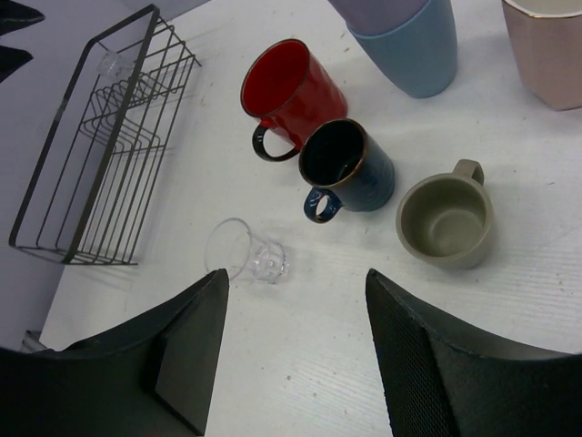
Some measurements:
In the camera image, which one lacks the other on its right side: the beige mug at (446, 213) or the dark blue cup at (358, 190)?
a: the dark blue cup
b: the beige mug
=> b
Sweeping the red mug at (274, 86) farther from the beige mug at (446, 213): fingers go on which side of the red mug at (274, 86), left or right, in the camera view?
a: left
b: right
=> b
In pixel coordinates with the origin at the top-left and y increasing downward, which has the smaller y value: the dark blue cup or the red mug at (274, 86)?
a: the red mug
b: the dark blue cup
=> a
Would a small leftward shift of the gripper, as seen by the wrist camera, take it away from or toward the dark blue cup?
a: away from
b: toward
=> a
